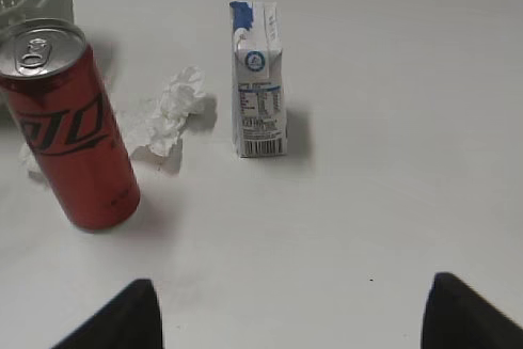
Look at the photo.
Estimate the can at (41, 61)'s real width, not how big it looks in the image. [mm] 52 millimeters.
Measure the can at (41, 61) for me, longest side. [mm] 142 millimeters.
